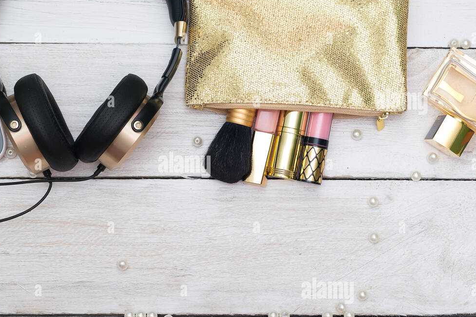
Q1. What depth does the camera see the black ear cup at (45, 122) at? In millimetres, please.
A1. 360 mm

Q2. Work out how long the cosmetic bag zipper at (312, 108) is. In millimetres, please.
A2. 156 mm

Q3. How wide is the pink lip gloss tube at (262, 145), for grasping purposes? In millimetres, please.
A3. 15 mm

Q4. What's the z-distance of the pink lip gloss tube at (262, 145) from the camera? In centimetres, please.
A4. 41.5 cm

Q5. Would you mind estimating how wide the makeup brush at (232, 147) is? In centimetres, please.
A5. 3.1 cm

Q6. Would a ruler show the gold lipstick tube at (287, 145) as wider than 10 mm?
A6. yes

